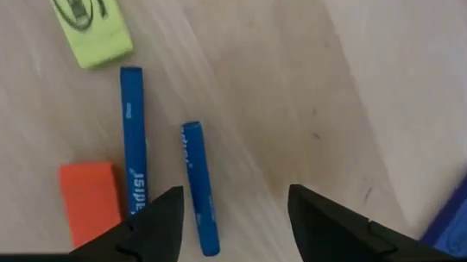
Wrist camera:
sideways and up-down gripper shift to the yellow eraser at (91, 28)	Left 2.0 inches / up 2.4 inches.
jaw alignment to the orange eraser at (91, 202)	Left 2.2 inches / down 0.1 inches.
the yellow eraser at (91, 28) offset from the fingertips along pointing direction	0.4 inches.
